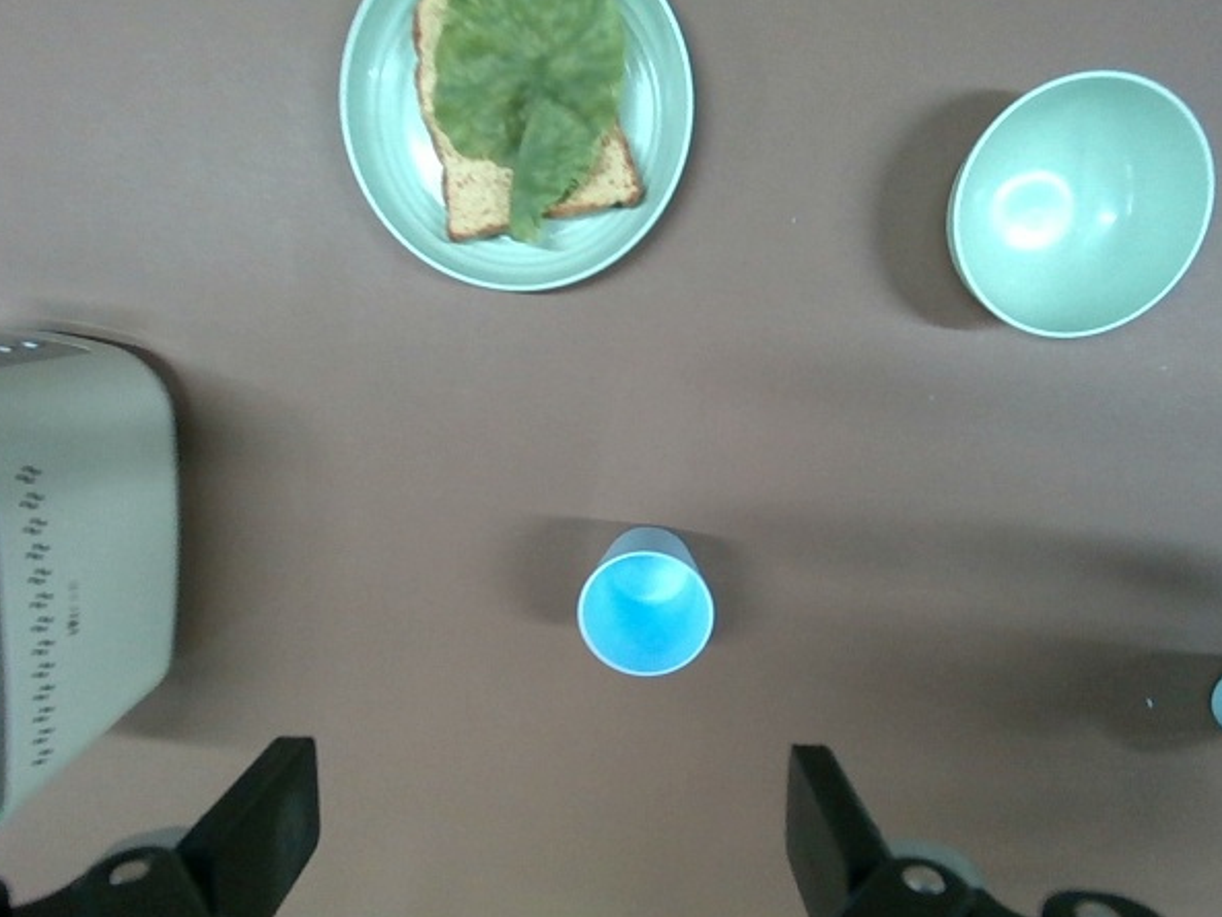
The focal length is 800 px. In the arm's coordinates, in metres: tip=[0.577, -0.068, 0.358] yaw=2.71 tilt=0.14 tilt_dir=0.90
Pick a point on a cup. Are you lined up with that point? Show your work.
Cup: pixel (646, 600)
Going straight down, the gripper lands at: (606, 455)
Offset right in the picture ≈ 0.025 m
Offset up in the picture ≈ -0.099 m
Picture right, in the arm's axes = (cos(yaw), sin(yaw)) = (cos(2.71), sin(2.71)) = (-0.908, 0.418)
Picture up, in the arm's axes = (-sin(yaw), cos(yaw)) = (-0.418, -0.908)
Move = offset right * picture right + offset up * picture up = 0.025 * (-0.908, 0.418) + (-0.099) * (-0.418, -0.908) = (0.019, 0.100) m
Target = tip + move = (0.577, -0.068) + (0.019, 0.100) = (0.596, 0.032) m
Distance to move = sqrt(0.019^2 + 0.100^2) = 0.102 m
Lined up (within 0.02 m)? 0.102 >= 0.02, so no
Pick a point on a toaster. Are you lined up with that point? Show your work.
Toaster: pixel (54, 423)
Going straight down, the gripper lands at: (606, 455)
Offset right in the picture ≈ -0.280 m
Offset up in the picture ≈ 0.044 m
Picture right, in the arm's axes = (cos(yaw), sin(yaw)) = (cos(2.71), sin(2.71)) = (-0.908, 0.418)
Picture up, in the arm's axes = (-sin(yaw), cos(yaw)) = (-0.418, -0.908)
Move = offset right * picture right + offset up * picture up = -0.280 * (-0.908, 0.418) + 0.044 * (-0.418, -0.908) = (0.236, -0.157) m
Target = tip + move = (0.577, -0.068) + (0.236, -0.157) = (0.813, -0.225) m
Distance to move = sqrt(0.236^2 + (-0.157)^2) = 0.283 m
Lined up (within 0.02 m)? 0.283 >= 0.02, so no
